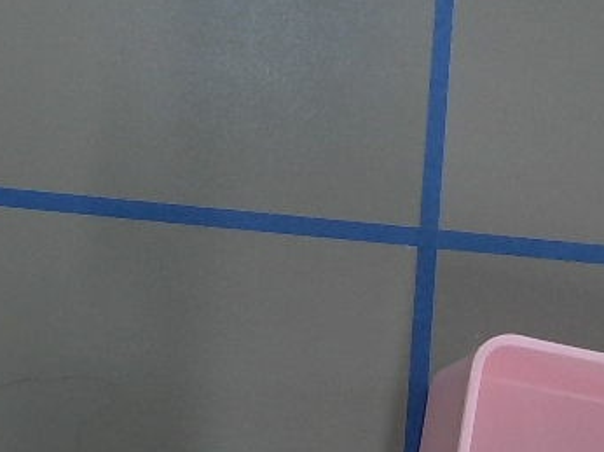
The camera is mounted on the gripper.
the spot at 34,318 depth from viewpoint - 40.8 cm
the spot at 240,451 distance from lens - 40.4 cm
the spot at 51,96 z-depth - 43.2 cm
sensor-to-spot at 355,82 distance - 44.7 cm
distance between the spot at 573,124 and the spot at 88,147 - 26.2 cm
